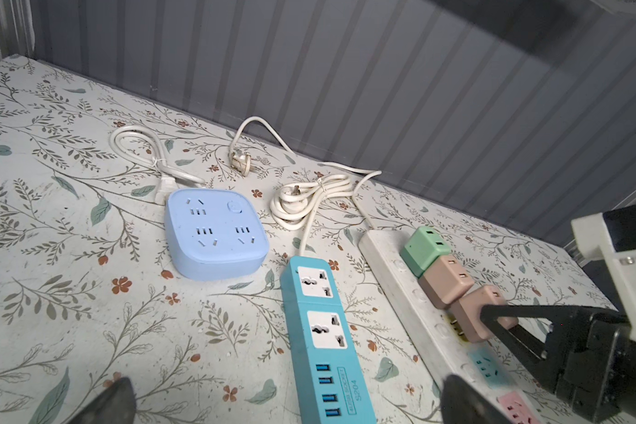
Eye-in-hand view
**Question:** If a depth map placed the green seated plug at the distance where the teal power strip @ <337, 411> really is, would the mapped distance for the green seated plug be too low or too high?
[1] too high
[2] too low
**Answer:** [2] too low

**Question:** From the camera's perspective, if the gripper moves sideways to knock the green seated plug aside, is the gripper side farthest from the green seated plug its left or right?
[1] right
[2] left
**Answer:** [2] left

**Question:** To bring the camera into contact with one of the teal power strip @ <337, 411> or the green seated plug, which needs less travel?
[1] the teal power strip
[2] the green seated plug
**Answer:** [1] the teal power strip

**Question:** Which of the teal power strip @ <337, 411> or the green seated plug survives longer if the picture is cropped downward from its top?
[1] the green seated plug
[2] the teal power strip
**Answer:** [2] the teal power strip

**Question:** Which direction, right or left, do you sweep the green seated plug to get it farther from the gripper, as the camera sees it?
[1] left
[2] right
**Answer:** [2] right

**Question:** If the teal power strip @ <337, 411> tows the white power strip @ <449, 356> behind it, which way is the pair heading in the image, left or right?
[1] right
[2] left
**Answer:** [2] left

